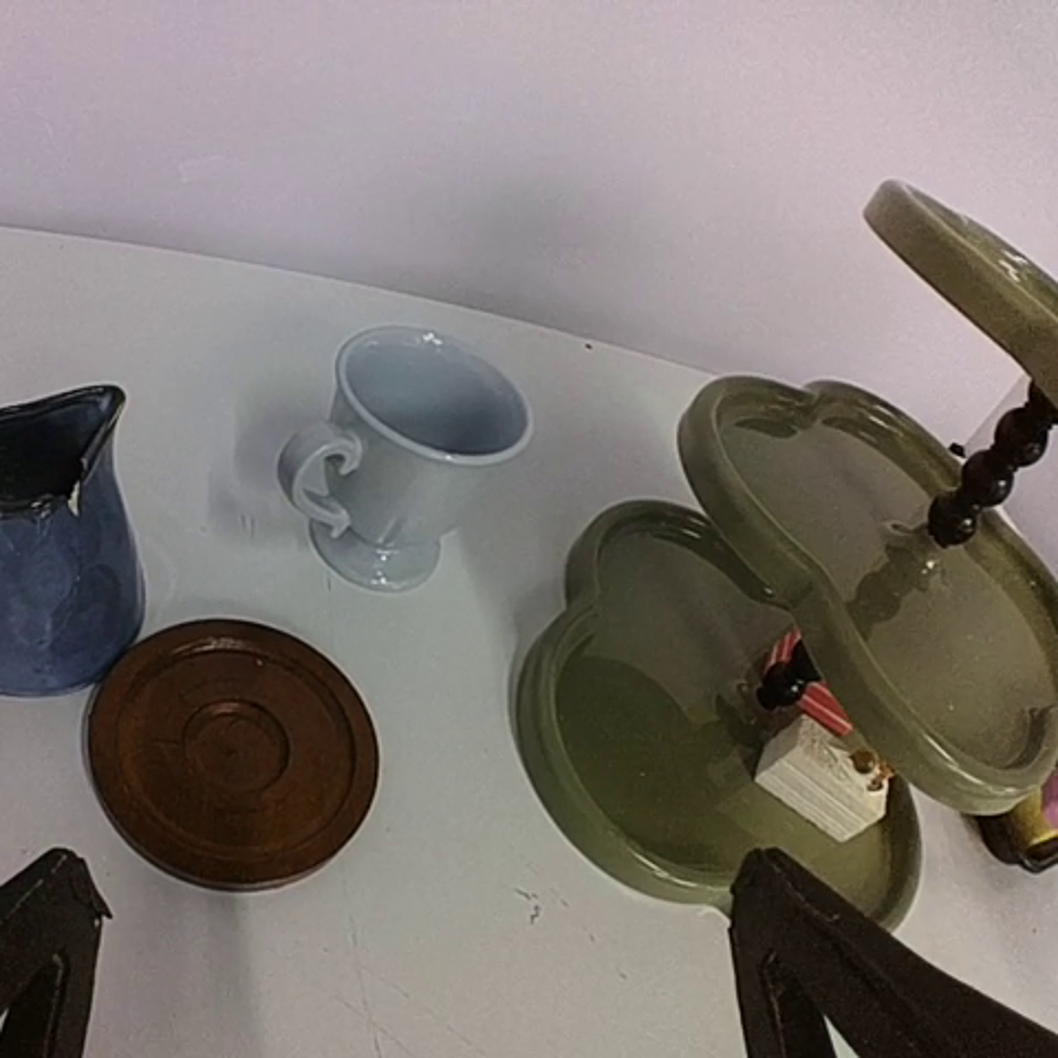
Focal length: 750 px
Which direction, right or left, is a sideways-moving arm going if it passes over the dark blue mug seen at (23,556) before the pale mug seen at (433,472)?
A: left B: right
B
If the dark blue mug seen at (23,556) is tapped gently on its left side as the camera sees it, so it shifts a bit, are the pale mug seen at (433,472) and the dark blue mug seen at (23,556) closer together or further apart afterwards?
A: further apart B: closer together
B
